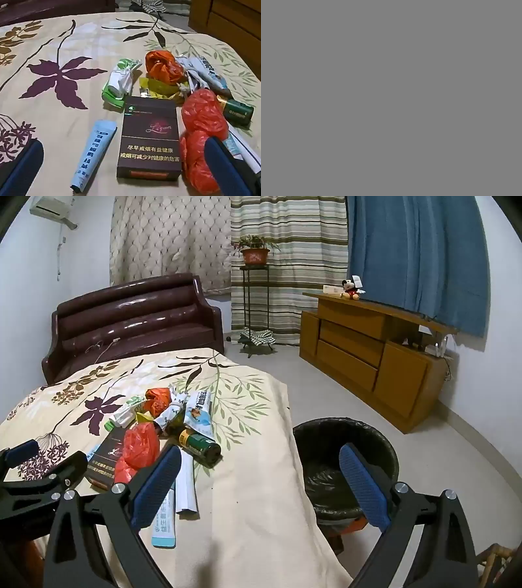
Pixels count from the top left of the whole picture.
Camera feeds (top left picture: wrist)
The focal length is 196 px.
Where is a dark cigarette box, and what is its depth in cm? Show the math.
Position in the image: (148, 138)
Endpoints: (121, 136), (178, 141)
Span in the image = √((178 − 121)² + (141 − 136)²) = 57 px
Real span ≈ 5.3 cm
Distance from the camera = focal length × real span / span in the image = 196 × 5.3 / 57 = 18.2 cm
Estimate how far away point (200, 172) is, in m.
0.135
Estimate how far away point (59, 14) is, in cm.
160.8
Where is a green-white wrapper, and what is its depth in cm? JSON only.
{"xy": [120, 79], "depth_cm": 23.3}
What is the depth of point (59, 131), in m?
0.201
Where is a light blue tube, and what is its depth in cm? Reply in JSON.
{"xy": [93, 155], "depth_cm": 16.6}
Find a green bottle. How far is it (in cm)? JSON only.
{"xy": [238, 110], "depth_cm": 19.8}
